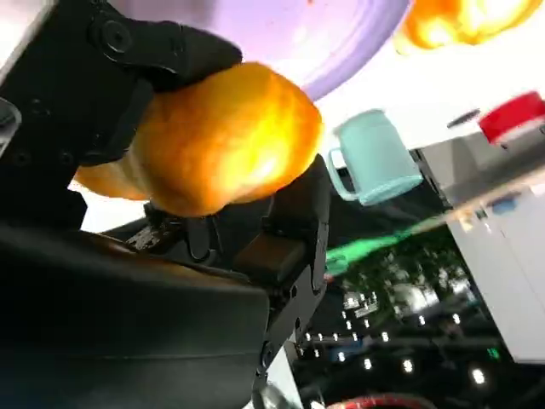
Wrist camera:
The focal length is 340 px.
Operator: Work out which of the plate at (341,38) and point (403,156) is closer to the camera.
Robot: plate at (341,38)
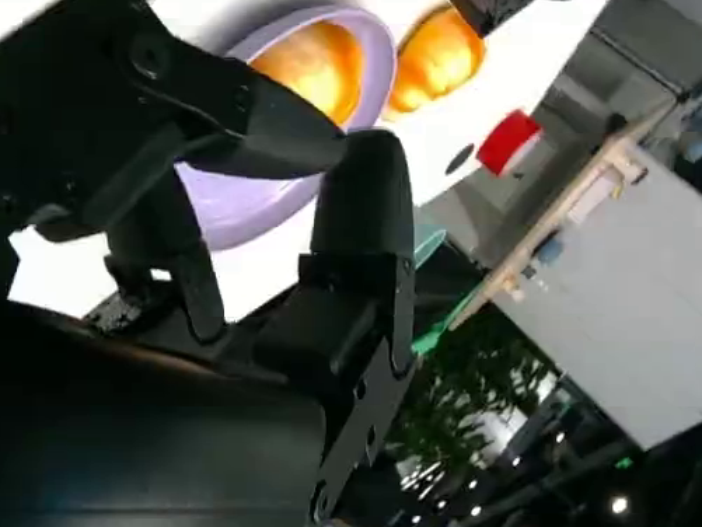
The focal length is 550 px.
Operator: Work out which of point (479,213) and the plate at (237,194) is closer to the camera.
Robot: plate at (237,194)
